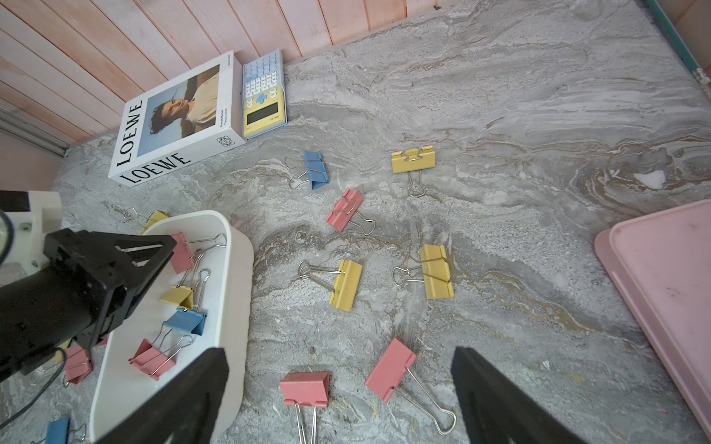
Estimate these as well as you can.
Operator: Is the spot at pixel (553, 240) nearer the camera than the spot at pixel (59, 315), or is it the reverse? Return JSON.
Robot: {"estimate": "spot at pixel (59, 315)"}
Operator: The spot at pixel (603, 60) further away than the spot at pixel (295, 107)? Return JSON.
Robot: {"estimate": false}
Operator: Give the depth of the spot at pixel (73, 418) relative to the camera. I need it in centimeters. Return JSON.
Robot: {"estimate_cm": 35.4}
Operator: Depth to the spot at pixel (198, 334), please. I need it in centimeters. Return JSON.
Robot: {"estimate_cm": 32.6}
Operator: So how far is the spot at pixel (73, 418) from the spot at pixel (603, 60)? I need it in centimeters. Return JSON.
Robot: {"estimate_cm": 81.6}
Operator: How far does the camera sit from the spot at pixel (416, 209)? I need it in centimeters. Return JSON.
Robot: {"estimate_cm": 29.9}
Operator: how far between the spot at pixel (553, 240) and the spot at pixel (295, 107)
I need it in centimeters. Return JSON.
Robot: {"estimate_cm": 38.8}
